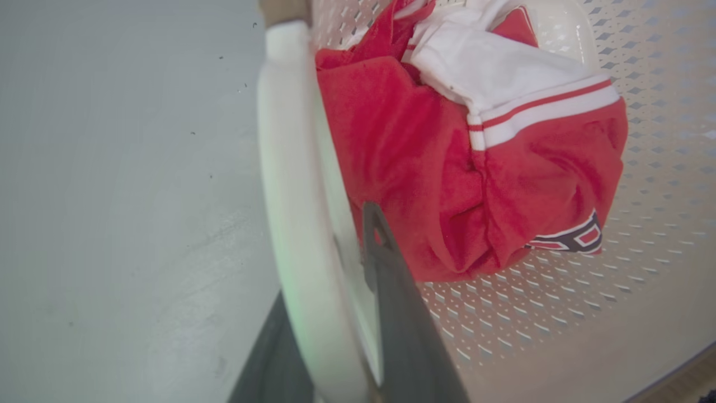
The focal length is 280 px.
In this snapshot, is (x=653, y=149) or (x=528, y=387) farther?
(x=653, y=149)

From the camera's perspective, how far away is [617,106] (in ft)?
0.52

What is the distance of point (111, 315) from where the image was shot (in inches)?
8.04

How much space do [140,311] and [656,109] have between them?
17.86 inches

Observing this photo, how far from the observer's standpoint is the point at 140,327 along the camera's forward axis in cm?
20.9

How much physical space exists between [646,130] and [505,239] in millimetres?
196

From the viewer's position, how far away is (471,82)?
0.487 feet

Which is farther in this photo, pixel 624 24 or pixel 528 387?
pixel 624 24

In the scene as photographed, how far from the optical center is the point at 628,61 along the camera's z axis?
222mm

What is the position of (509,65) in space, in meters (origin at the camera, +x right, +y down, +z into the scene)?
(0.086, -0.072, 0.153)

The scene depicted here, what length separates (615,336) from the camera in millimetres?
148

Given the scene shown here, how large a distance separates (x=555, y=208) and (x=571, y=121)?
53 millimetres

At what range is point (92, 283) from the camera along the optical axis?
198 millimetres

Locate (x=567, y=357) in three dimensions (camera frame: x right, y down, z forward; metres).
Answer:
(0.112, 0.088, 0.142)

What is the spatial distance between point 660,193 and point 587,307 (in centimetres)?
13.8

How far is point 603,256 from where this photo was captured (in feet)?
0.66

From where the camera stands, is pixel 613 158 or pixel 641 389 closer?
pixel 641 389
